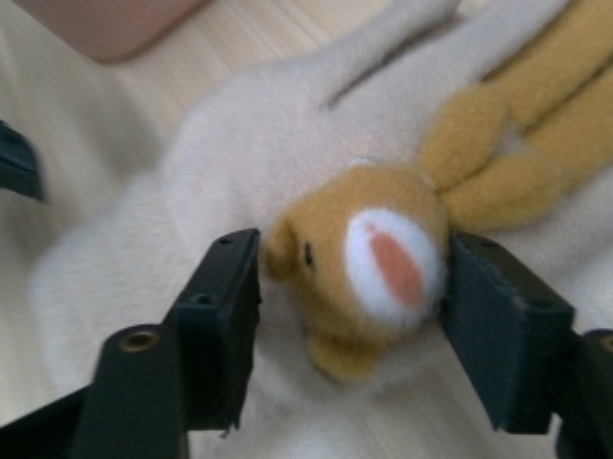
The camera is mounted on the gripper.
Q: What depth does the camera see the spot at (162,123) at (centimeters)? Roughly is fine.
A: 18 cm.
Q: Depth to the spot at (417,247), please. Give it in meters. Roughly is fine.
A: 0.09 m.
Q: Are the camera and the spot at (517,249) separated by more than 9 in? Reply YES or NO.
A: NO.
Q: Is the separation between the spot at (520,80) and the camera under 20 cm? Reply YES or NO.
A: YES.
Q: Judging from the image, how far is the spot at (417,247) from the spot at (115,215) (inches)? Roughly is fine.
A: 4 in.
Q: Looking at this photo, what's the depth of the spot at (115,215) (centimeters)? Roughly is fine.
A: 15 cm.
